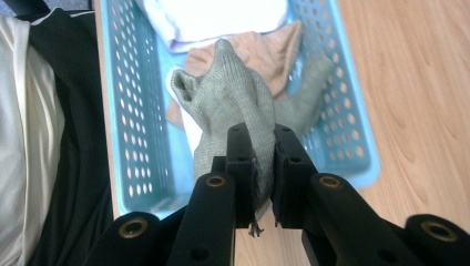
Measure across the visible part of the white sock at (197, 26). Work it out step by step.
Real size ≈ 14.8 cm
Opposite edges: (153, 26), (278, 26)
Size in the image = 278 - 153 = 125 px
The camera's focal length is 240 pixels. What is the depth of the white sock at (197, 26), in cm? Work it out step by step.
Distance = focal length × real size / size in the image = 240 × 14.8 / 125 = 28.4 cm
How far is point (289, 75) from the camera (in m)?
0.287
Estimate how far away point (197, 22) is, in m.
0.282
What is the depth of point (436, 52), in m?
0.314
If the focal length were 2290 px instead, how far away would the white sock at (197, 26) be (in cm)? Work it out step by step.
Distance = focal length × real size / size in the image = 2290 × 14.8 / 125 = 271.1 cm
